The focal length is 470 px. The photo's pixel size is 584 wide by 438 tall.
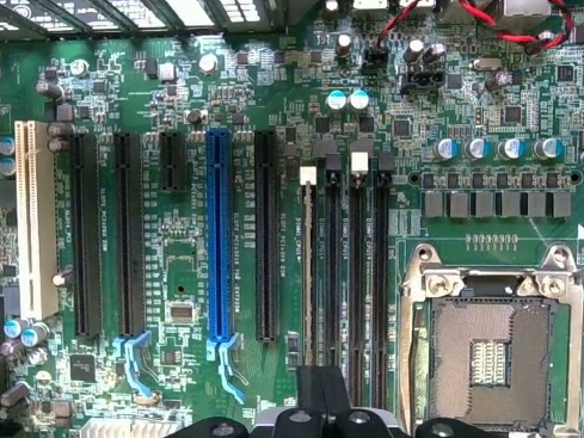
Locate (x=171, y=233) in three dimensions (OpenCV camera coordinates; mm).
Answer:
(-54, 6, 208)

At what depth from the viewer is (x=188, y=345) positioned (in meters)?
0.212

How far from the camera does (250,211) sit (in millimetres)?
205

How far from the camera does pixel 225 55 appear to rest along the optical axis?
0.201m

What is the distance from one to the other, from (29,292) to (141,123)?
87mm

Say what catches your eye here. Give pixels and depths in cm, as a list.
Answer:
- green motherboard (188, 93): 20.3 cm
- ram (308, 266): 20.4 cm
- socket (489, 357): 20.4 cm

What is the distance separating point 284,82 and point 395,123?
50 mm

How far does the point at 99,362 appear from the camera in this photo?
21.5 centimetres

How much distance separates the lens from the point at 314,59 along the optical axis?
19.8cm

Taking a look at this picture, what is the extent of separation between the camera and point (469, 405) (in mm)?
205

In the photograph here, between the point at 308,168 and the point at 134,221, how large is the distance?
83 mm

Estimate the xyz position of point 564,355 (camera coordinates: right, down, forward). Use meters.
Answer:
(0.116, 0.058, 0.202)

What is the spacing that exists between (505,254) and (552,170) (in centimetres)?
4.0

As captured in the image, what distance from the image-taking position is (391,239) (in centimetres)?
20.3

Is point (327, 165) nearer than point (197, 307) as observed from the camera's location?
Yes

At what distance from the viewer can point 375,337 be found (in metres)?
0.205
